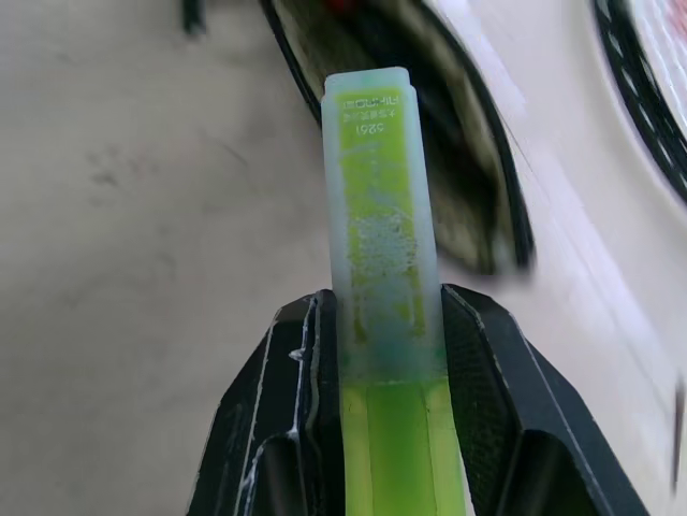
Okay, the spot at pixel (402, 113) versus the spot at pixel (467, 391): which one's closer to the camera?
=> the spot at pixel (467, 391)
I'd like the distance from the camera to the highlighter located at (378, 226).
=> 95 mm
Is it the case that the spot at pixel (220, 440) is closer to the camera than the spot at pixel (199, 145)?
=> yes
